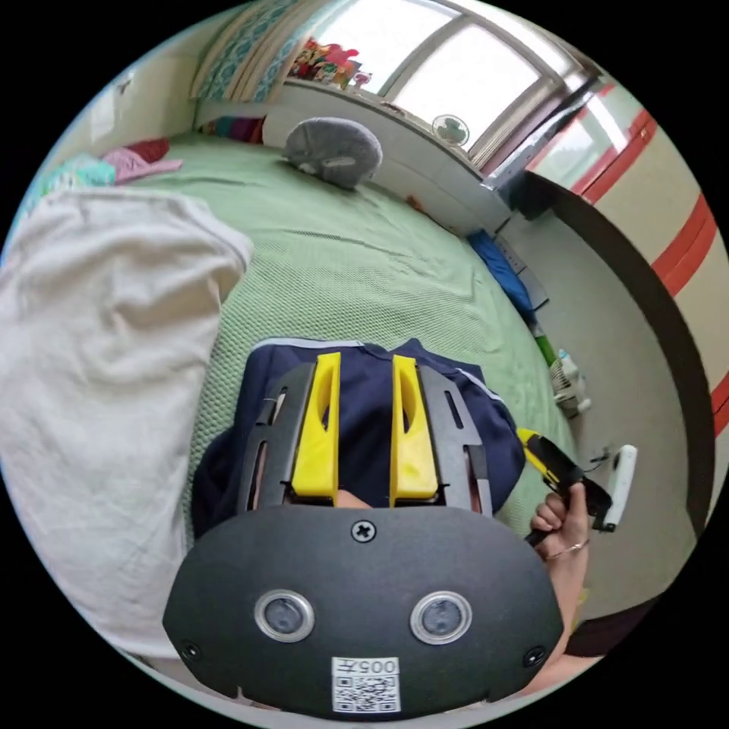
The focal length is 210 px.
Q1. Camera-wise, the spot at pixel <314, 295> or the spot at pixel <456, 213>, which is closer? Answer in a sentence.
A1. The spot at pixel <314, 295> is closer to the camera.

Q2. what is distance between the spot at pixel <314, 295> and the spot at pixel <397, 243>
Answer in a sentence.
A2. They're about 42.5 centimetres apart.

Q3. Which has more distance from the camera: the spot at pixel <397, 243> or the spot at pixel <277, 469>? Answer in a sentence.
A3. I think the spot at pixel <397, 243>.

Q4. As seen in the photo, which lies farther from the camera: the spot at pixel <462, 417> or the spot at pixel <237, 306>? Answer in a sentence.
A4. The spot at pixel <237, 306> is further.

